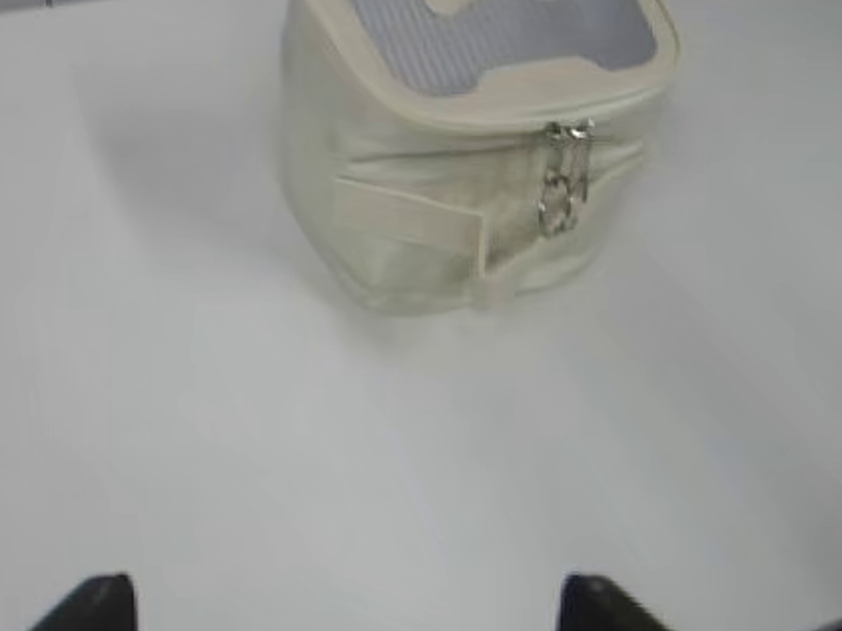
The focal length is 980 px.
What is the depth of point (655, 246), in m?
0.579
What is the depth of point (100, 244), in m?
0.547
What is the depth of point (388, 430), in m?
0.483
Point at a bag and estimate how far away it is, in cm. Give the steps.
Position in the image: (475, 74)
Opposite edges: (284, 119), (651, 119)
Size in pixels = 651 - 284 = 367 px
True size ~ 18.4 cm
Depth = focal length * true size / size in pixels = 980 * 18.4 / 367 = 49.1 cm
